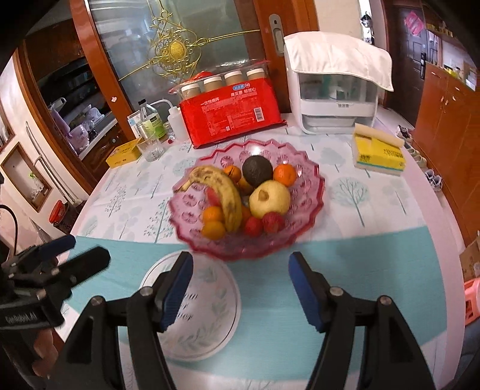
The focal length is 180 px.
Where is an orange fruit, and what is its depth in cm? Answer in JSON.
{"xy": [284, 174], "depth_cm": 31.5}
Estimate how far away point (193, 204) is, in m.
0.351
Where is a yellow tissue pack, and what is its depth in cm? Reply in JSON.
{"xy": [374, 154], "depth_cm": 32.0}
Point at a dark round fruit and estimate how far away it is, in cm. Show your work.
Location: (257, 169)
Edges: (243, 176), (270, 163)
Apparent size = sqrt((270 - 243)**2 + (176 - 163)**2) = 30 px
Physical size ~ 5.3 cm
Distance = focal length * physical size / apparent size = 180 * 5.3 / 30 = 31.8 cm
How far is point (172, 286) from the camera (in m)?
0.084
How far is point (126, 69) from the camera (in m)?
0.485
